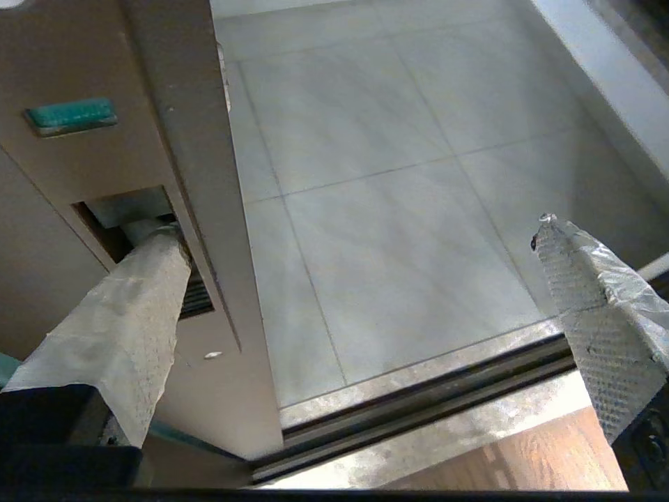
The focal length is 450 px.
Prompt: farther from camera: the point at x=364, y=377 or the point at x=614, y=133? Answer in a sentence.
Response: The point at x=614, y=133 is deeper.

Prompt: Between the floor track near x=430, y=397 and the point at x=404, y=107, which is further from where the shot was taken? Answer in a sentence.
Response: The point at x=404, y=107 is farther.

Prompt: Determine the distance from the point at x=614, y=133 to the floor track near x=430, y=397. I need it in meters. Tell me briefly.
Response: Close to 1.28 m.

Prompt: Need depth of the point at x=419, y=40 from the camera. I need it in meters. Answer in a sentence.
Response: The point at x=419, y=40 sits about 1.89 m away.

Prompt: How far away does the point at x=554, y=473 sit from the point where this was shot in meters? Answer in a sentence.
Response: The point at x=554, y=473 sits about 1.16 m away.

